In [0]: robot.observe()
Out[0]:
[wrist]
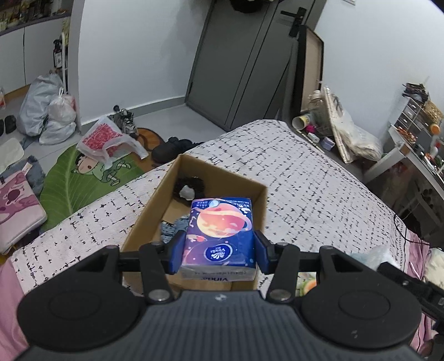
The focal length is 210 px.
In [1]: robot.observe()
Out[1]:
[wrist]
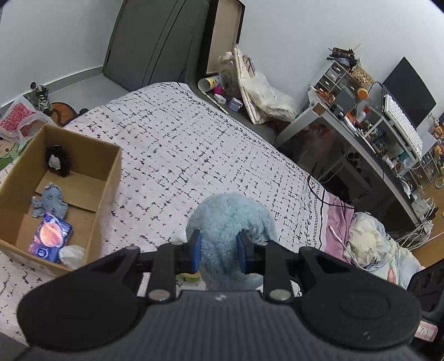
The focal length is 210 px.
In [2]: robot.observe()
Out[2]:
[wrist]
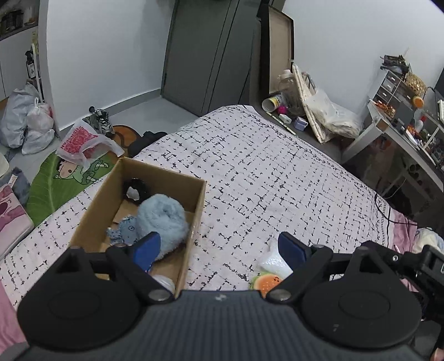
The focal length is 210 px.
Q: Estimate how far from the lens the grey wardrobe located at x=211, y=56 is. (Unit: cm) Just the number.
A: 118.1
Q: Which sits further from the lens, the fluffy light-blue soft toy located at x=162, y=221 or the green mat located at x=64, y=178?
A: green mat
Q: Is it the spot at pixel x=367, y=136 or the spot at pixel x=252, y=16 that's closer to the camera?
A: spot at pixel x=367, y=136
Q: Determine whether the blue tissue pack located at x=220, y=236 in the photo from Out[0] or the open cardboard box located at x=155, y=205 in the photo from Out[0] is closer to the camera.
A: blue tissue pack
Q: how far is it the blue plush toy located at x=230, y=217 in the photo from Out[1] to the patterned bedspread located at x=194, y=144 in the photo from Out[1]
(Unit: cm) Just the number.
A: 40.2
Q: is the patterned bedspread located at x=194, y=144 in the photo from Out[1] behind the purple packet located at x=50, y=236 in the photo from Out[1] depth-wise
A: Yep.
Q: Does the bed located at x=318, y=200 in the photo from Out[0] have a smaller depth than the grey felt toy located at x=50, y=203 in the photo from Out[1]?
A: Nope.
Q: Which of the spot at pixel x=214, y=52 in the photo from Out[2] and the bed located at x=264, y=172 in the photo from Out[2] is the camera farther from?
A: spot at pixel x=214, y=52 in the photo from Out[2]
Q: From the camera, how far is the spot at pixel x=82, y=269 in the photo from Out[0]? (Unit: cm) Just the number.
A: 6.9
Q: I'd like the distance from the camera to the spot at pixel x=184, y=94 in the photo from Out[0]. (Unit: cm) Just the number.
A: 161.6
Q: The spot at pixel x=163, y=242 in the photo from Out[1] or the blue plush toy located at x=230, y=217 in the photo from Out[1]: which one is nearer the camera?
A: blue plush toy located at x=230, y=217 in the photo from Out[1]
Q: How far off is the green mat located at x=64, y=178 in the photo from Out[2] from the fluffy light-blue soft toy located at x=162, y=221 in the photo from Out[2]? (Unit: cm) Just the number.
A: 93.0
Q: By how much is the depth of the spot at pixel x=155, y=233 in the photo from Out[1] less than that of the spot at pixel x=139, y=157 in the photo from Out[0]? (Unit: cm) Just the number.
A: 72.8
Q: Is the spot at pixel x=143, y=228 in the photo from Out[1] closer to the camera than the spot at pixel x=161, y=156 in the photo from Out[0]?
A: Yep.
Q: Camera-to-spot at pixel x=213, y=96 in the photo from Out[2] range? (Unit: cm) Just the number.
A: 136.1
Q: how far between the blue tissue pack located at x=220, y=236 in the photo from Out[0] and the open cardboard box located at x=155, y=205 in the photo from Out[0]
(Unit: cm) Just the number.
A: 17.3
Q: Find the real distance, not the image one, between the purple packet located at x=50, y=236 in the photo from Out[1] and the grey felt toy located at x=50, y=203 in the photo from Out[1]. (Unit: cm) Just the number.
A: 6.0
